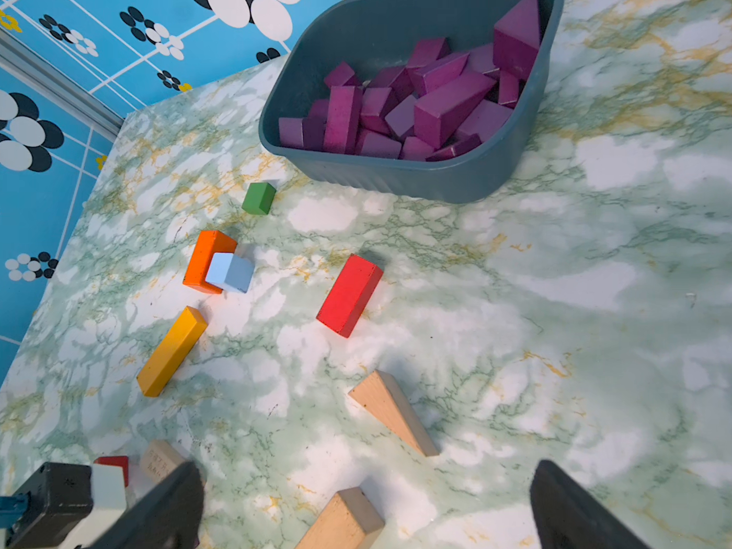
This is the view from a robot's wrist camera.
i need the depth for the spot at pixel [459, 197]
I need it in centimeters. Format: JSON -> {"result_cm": 26.7}
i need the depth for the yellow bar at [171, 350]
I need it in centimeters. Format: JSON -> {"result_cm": 35.0}
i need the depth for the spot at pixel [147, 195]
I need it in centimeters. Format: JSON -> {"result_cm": 51.7}
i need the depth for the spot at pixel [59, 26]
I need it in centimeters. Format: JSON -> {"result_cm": 54.1}
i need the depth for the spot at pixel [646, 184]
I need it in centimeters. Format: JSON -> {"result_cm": 23.2}
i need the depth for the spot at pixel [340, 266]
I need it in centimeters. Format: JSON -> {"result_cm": 31.1}
